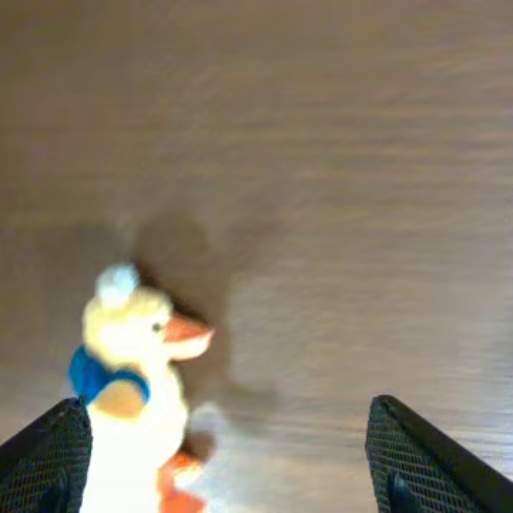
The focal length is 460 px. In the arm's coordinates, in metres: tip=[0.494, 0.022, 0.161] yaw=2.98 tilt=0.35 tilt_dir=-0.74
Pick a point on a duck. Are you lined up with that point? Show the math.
Duck: pixel (140, 335)
Spot straight below the gripper: (324, 242)
Error right in the image: about -0.092 m
Error up in the image: about -0.051 m
Image right, in the arm's axes = (cos(yaw), sin(yaw)) = (cos(2.98), sin(2.98)) = (-0.987, 0.161)
Image up, in the arm's axes = (-sin(yaw), cos(yaw)) = (-0.161, -0.987)
Move = error right * image right + error up * image up = -0.092 * (-0.987, 0.161) + (-0.051) * (-0.161, -0.987) = (0.099, 0.036) m
Target = tip + move = (0.494, 0.022) + (0.099, 0.036) = (0.593, 0.058) m
Length of the move = sqrt(0.099^2 + 0.036^2) = 0.105 m
Lined up (within 0.02 m)? 0.105 >= 0.02, so no
